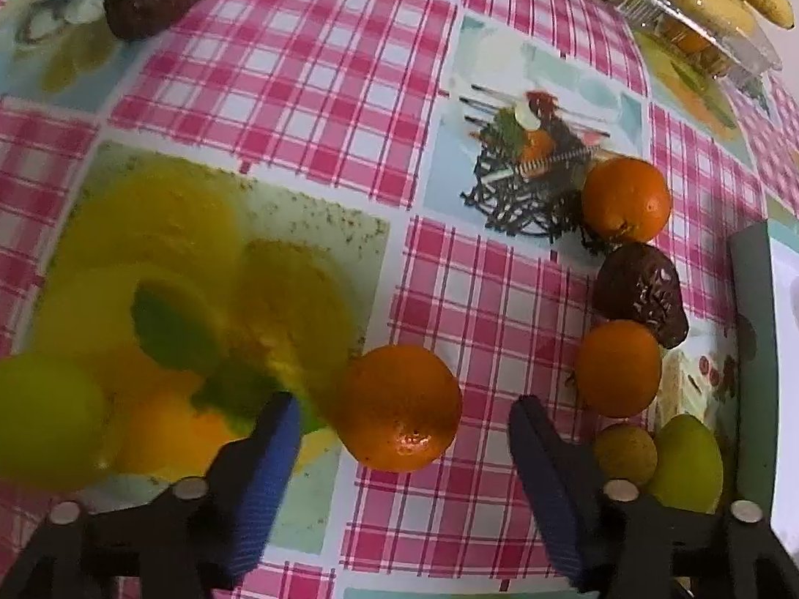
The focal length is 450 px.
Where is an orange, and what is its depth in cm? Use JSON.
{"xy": [400, 408], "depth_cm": 11.4}
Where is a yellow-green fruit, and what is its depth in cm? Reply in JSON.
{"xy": [34, 418], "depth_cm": 7.9}
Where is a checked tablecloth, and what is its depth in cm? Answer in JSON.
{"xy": [276, 75], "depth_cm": 16.4}
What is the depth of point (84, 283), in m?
0.122
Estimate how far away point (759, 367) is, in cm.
17.8
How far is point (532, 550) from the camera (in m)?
0.140
